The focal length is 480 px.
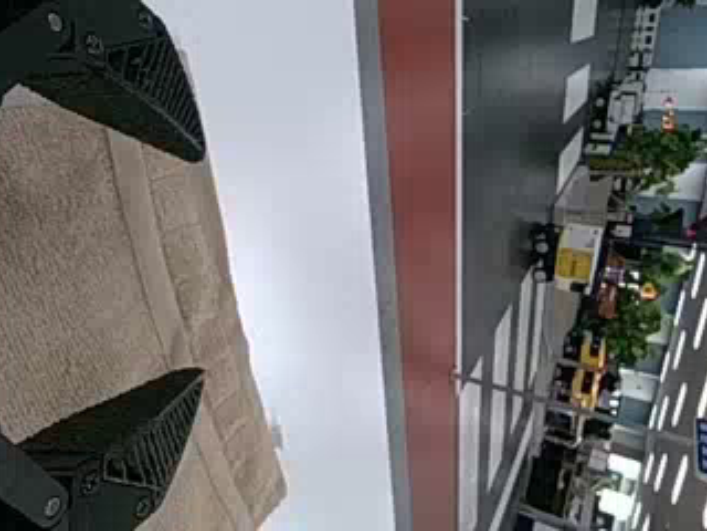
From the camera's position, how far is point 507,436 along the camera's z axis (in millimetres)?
6038

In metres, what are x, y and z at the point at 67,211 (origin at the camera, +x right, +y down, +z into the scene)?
(-0.124, -0.024, 0.215)

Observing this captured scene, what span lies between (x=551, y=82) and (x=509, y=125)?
1648mm

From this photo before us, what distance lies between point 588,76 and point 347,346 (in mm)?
8036

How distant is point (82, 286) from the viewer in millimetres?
227

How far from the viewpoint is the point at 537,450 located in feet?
27.665

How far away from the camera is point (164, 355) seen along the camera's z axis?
27.0 cm

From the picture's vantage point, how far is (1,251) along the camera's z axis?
19.7cm

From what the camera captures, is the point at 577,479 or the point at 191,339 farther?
the point at 577,479

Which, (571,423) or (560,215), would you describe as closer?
(560,215)

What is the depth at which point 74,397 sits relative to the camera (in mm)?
231

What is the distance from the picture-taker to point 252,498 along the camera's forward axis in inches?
14.08

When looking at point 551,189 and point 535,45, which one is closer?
point 535,45

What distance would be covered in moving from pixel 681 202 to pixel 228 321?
14.342m

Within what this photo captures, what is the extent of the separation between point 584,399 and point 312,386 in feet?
28.500

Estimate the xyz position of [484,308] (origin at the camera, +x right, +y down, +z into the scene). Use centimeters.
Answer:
(113.3, 37.0, 404.6)

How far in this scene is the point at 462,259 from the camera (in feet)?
10.832
